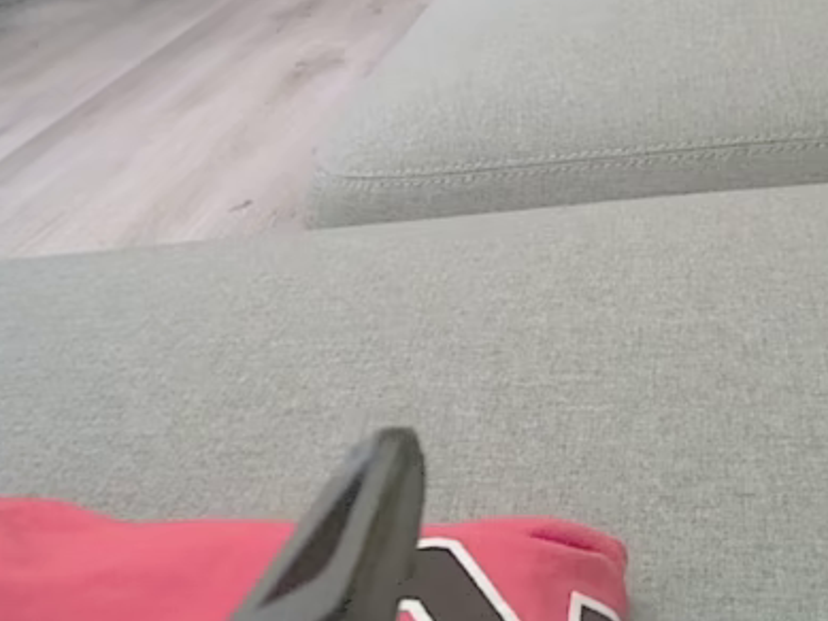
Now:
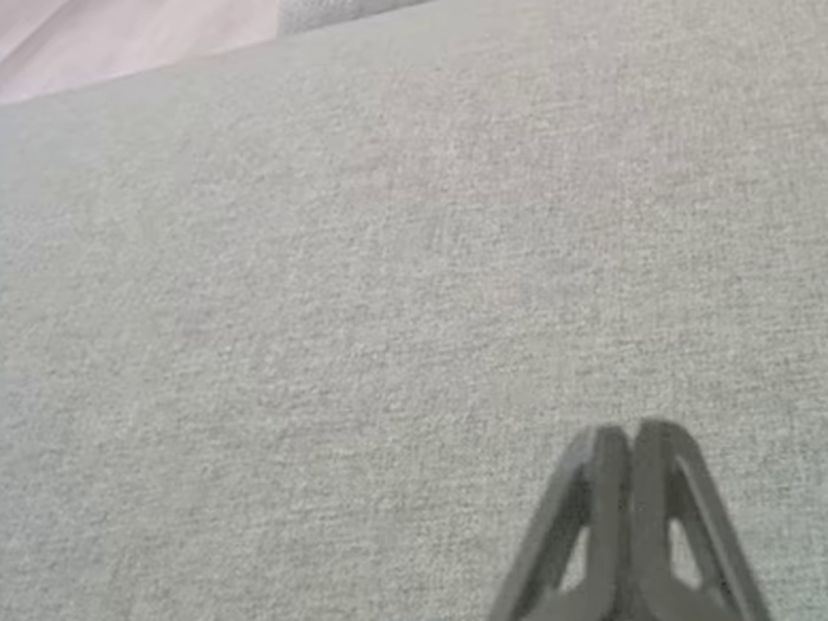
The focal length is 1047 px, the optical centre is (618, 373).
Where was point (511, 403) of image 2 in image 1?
out of view
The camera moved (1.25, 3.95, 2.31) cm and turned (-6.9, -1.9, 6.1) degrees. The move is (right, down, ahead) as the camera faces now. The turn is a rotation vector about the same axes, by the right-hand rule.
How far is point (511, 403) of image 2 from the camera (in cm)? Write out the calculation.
Same point in image 1: out of view, so can't triangulate
Depth by eye: about 21.1 cm
